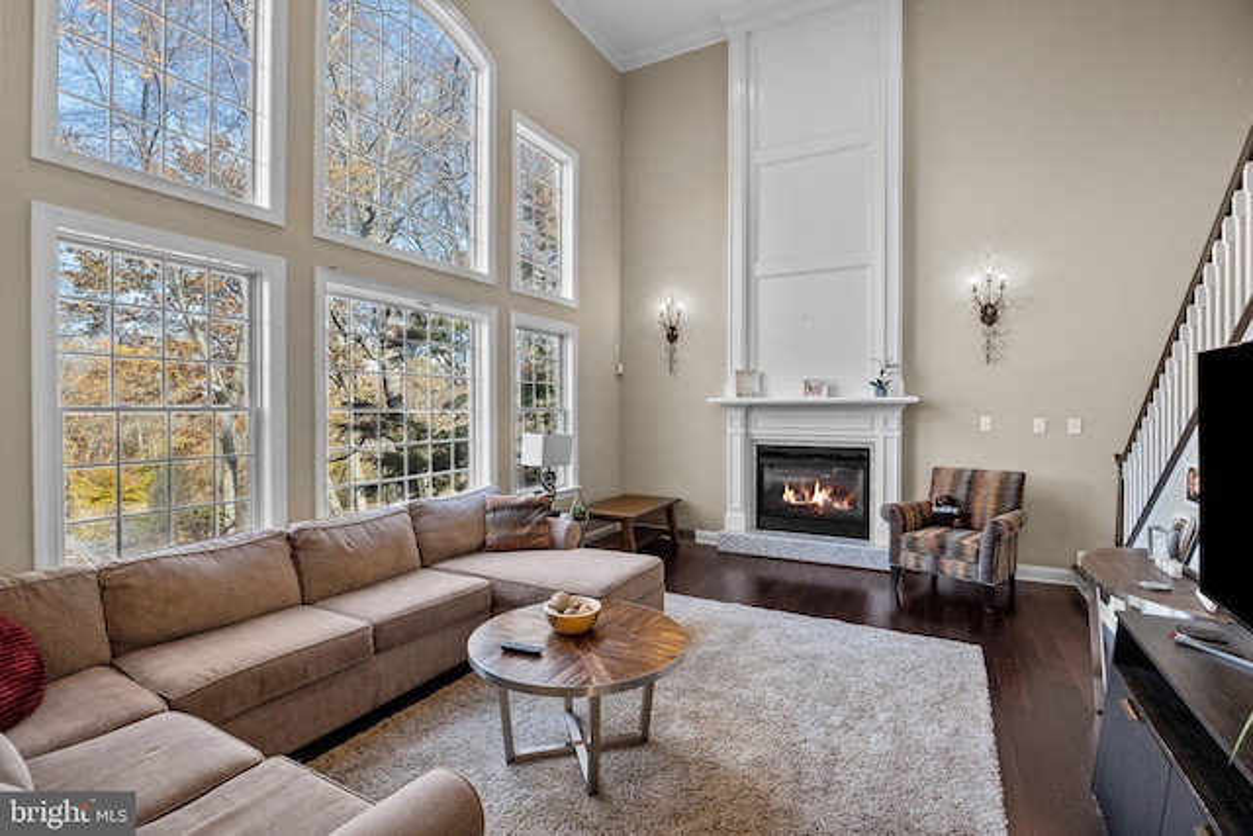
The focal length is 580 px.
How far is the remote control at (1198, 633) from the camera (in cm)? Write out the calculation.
Edges: (1175, 629), (1227, 637)
Physical size parallel to the image plane ~ 15.6 cm
Apparent size = sqrt((1227 - 1175)**2 + (637 - 629)**2) = 53 px
Depth = focal length * physical size / apparent size = 580 * 15.6 / 53 = 170.7 cm
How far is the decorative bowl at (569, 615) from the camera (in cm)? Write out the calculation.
Edges: (543, 609), (601, 609)
Physical size parallel to the image plane ~ 23.3 cm
Apparent size = 601 - 543 = 58 px
Depth = focal length * physical size / apparent size = 580 * 23.3 / 58 = 233.0 cm
